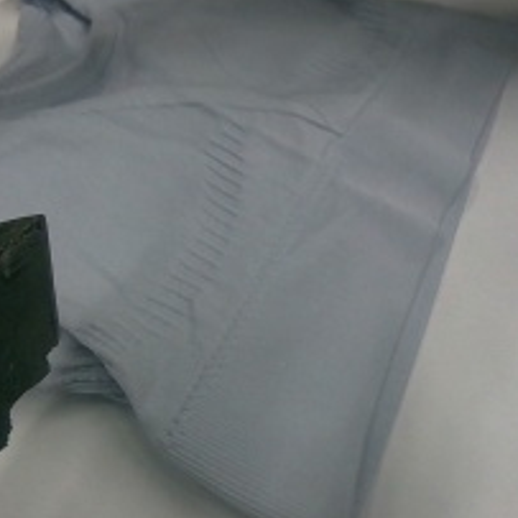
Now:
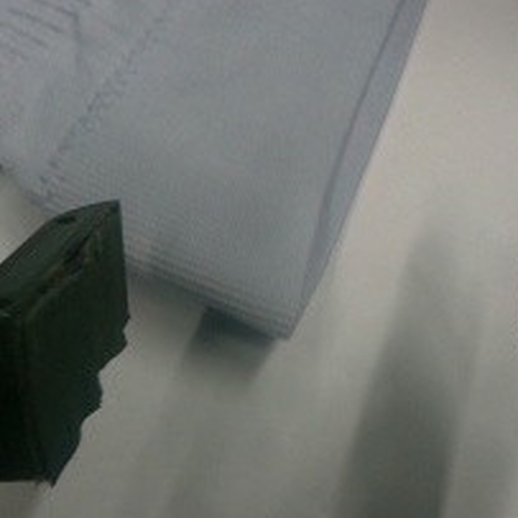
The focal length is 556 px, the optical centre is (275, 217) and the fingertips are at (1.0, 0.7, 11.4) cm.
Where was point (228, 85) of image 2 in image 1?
[294, 351]
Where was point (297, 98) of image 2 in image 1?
[344, 356]
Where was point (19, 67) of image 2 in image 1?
[154, 346]
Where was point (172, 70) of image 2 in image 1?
[255, 342]
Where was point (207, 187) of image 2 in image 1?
[280, 438]
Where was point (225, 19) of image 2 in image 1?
[293, 296]
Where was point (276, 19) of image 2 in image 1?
[330, 292]
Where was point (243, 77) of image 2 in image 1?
[305, 343]
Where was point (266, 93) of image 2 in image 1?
[322, 354]
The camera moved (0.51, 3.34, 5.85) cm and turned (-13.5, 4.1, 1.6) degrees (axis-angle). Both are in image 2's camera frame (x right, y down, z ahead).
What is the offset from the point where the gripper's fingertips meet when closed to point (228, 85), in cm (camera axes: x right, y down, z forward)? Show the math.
Match in image 1: (294, 351)
Lens distortion: small
With the camera's turn undone = (294, 351) rotated by (13.5, -4.1, -1.6) degrees = (256, 217)
Shift in y = 217 - 85 = 132 px
Pixels from centre = 217 - 217 = 0 px
Depth = (focal length · move down - pixels from centre · move ahead) / shift = (556 · 3.34 - 0 · 5.85) / 132 = (1857.04 - 0) / 132 = 1857.04 / 132 = 14.1 cm
Right of the camera = (x - centre x) · depth / focal length = (228 - 275) · 14.1 / 556 = -1.2 cm
Down from the camera = (y - centre y) · depth / focal length = (85 - 217) · 14.1 / 556 = -3.3 cm
From the fingertips = (right, down, depth) - fingertips = (-1.2, -3.3, 14.1) - (1.0, 0.7, 11.4) = (-2.2, -4.0, 2.7) cm
If I closed now, would that point be between the fingertips? no
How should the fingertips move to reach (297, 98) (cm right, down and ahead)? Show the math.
Match in image 1: (344, 356)
Lens distortion: small
With the camera's turn undone = (344, 356) rotated by (13.5, -4.1, -1.6) degrees = (304, 220)
Shift in y = 220 - 98 = 122 px
Pixels from centre = 220 - 217 = 3 px
Depth = (focal length · move down - pixels from centre · move ahead) / shift = (556 · 3.34 - 3 · 5.85) / 122 = (1857.04 - 17.55) / 122 = 1839.49 / 122 = 15.1 cm
Right of the camera = (x - centre x) · depth / focal length = (297 - 275) · 15.1 / 556 = 0.6 cm
Down from the camera = (y - centre y) · depth / focal length = (98 - 217) · 15.1 / 556 = -3.2 cm
From the fingertips = (right, down, depth) - fingertips = (0.6, -3.2, 15.1) - (1.0, 0.7, 11.4) = (-0.4, -3.9, 3.7) cm
If I closed now, would that point be between the fingertips? no
